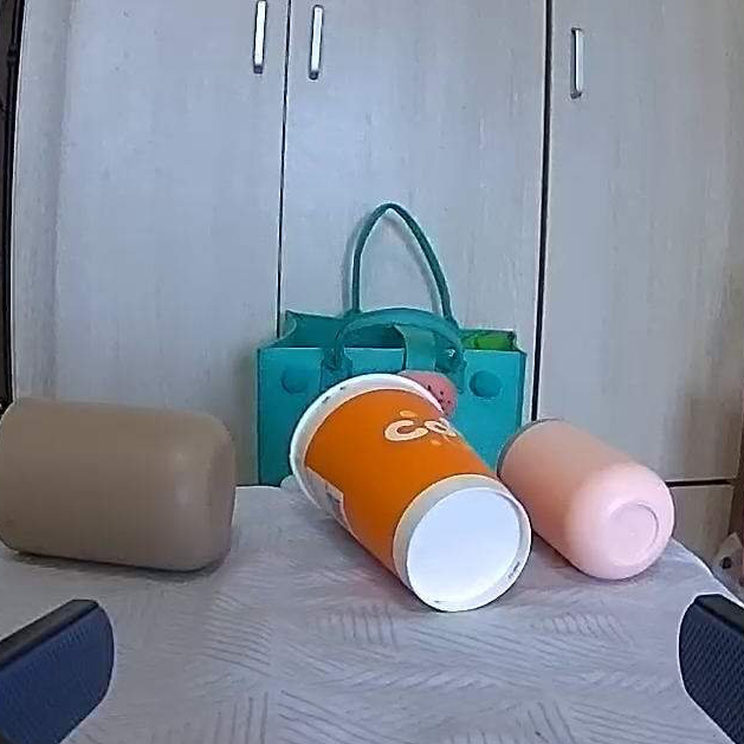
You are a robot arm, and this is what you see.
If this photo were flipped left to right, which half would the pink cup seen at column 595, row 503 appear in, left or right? left
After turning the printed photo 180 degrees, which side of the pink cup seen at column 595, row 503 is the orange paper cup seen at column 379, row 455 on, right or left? right
